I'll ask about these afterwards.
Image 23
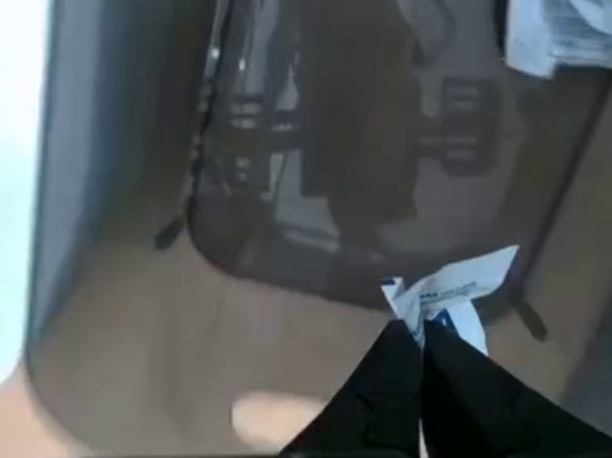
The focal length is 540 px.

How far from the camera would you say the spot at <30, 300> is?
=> Around 106 millimeters.
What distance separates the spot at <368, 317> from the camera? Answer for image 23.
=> Around 192 millimeters.
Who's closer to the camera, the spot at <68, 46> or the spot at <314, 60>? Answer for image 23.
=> The spot at <68, 46>.
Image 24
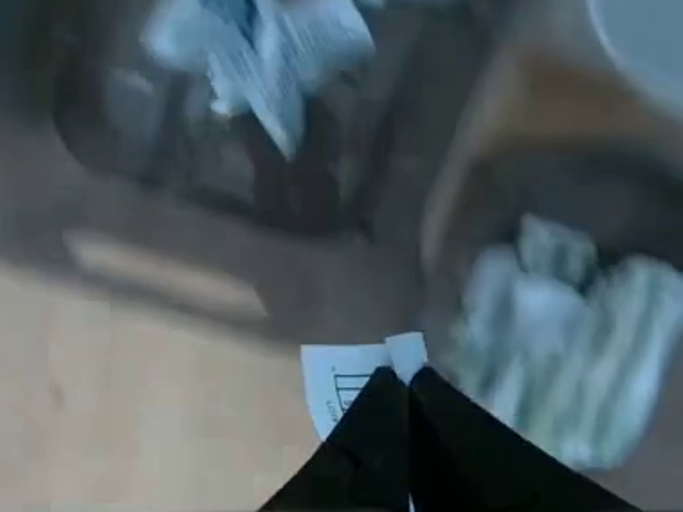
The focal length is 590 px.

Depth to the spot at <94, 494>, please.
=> Around 263 millimeters.
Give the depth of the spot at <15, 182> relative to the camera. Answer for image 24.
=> Around 204 millimeters.
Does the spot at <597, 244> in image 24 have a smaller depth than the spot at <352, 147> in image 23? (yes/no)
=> No.
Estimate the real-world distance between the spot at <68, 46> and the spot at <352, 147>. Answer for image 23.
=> Around 93 millimeters.
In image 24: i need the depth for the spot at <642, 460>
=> Around 287 millimeters.
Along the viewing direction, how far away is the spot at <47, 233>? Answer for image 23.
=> Around 104 millimeters.
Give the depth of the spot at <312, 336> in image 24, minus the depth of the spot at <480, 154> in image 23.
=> 80 millimeters.
